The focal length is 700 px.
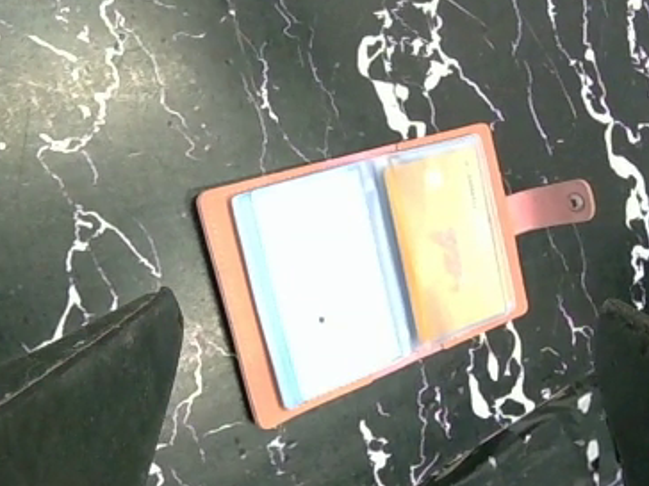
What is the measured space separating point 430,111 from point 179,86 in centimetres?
12.5

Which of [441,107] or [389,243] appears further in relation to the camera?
[441,107]

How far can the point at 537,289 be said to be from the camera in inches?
14.89

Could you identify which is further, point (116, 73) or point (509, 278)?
point (509, 278)

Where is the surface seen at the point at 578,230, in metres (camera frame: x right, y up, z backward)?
(0.147, 0.007, -0.392)

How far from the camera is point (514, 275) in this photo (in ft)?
1.189

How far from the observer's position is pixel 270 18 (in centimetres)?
30.7

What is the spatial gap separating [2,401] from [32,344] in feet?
0.624

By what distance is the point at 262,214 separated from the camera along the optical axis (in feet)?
0.977

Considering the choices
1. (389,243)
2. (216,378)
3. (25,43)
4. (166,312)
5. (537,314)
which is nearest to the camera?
(166,312)

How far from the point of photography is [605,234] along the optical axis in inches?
15.82

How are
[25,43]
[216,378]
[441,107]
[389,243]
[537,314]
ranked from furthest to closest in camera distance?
1. [537,314]
2. [441,107]
3. [389,243]
4. [216,378]
5. [25,43]

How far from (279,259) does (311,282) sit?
1.8 centimetres

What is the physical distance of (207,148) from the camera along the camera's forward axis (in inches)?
11.65

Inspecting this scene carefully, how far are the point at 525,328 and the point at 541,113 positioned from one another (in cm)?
11.9

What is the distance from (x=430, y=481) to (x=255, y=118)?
200 millimetres

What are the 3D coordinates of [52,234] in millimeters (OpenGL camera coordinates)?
(-101, 4, -271)

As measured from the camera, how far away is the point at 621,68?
406 millimetres

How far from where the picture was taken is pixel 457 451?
35.6cm

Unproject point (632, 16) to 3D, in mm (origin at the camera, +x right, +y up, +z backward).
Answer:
(189, 139, -409)

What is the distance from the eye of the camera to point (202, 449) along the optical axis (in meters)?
0.298

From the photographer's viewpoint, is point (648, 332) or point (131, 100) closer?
point (648, 332)

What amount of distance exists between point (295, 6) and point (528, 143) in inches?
5.84
